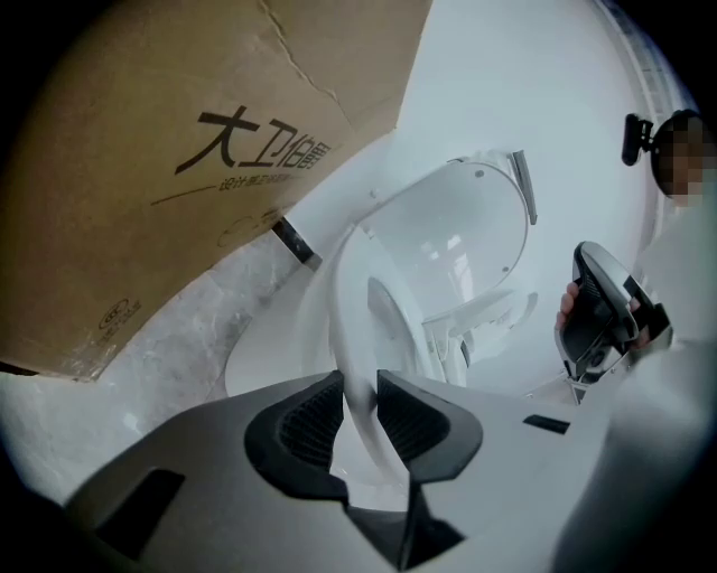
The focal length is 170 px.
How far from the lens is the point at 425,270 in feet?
1.439

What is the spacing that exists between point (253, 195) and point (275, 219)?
36.3cm

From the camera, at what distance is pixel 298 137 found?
8.23 inches

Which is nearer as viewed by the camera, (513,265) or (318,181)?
(513,265)

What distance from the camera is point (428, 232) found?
1.225 feet

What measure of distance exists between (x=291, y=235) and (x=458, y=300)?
0.742 m

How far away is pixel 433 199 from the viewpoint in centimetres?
32.7

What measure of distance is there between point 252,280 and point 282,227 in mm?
312

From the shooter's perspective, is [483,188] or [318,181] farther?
[318,181]

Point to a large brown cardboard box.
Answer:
(169, 147)

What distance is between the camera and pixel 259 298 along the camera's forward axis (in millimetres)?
561

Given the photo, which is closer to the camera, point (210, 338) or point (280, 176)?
point (280, 176)

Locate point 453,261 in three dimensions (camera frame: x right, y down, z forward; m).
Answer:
(0.250, -0.071, 0.410)

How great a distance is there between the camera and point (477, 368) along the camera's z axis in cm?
99.1

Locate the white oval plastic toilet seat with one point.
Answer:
(348,302)

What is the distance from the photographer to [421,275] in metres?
0.450

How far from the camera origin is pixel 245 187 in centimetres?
23.7

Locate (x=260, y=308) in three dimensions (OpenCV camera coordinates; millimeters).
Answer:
(-349, 72, 551)

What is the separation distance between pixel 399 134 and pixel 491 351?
126.8cm
